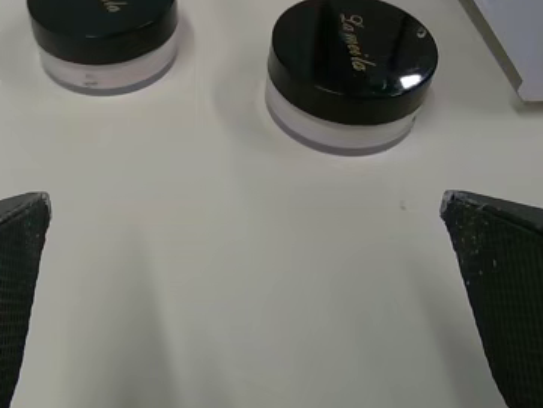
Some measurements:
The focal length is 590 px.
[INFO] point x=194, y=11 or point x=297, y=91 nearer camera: point x=297, y=91
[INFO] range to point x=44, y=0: 0.194 m
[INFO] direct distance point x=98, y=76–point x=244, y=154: 0.059 m
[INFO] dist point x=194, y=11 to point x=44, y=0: 0.066 m
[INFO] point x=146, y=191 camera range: 0.182 m
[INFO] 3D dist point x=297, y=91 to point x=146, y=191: 0.057 m
